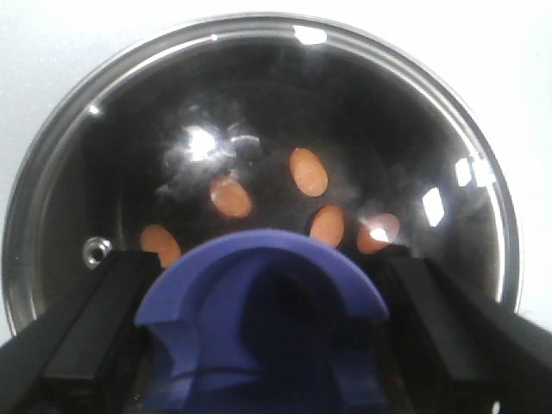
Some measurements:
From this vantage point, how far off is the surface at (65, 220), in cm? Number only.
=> 16.0
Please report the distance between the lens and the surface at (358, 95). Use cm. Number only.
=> 16.4
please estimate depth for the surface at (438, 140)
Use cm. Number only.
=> 14.8
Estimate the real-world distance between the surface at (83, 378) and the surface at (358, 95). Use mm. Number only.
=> 133
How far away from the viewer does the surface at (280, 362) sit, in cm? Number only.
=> 9.3
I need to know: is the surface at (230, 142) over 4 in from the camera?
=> Yep.
